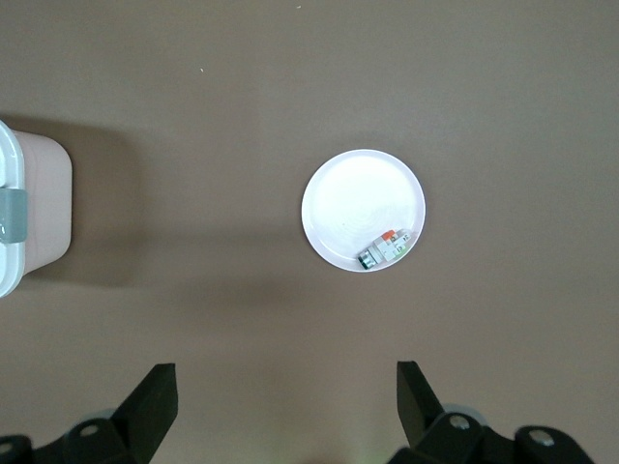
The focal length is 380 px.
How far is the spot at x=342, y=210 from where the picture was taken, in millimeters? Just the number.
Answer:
575
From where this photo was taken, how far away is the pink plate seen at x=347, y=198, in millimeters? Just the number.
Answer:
573
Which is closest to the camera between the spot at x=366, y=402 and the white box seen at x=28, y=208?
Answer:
white box seen at x=28, y=208
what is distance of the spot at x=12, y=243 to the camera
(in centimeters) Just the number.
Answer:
43.7
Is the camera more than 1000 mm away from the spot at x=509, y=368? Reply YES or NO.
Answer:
NO
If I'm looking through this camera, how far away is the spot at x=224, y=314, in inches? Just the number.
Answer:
24.1
